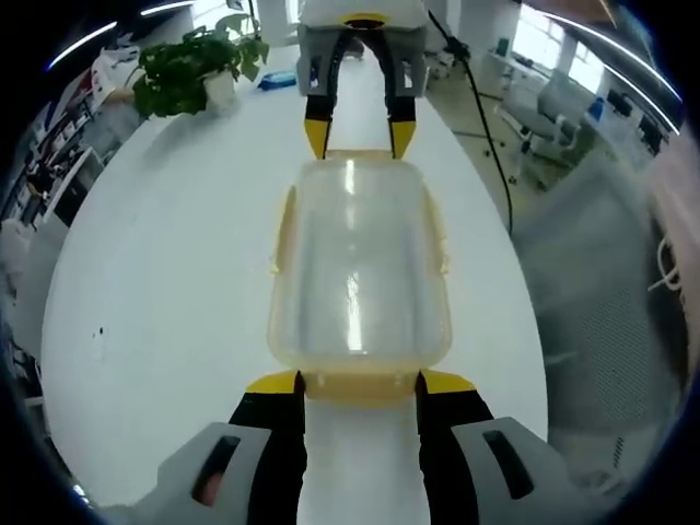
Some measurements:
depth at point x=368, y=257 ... 20 centimeters
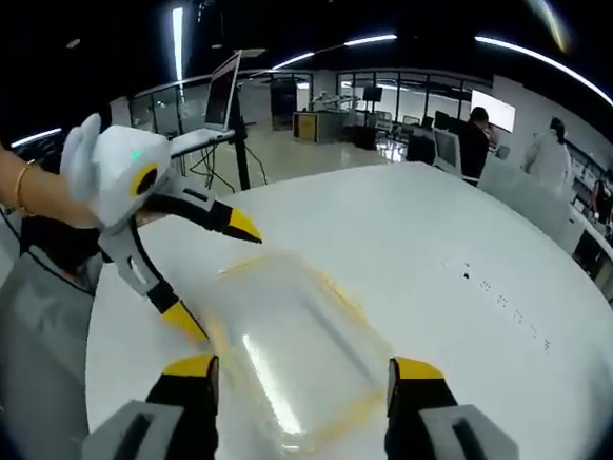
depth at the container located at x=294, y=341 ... 22 centimeters
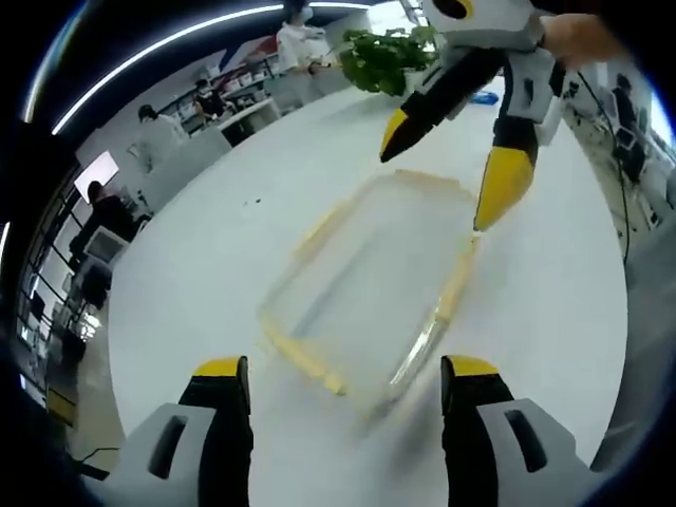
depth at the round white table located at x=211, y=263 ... 31 centimeters
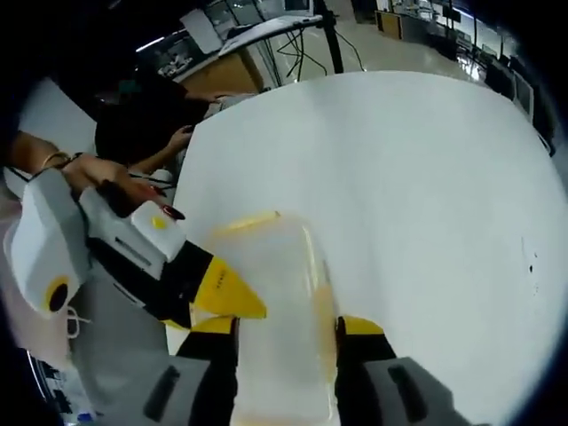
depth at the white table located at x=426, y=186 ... 18 centimeters
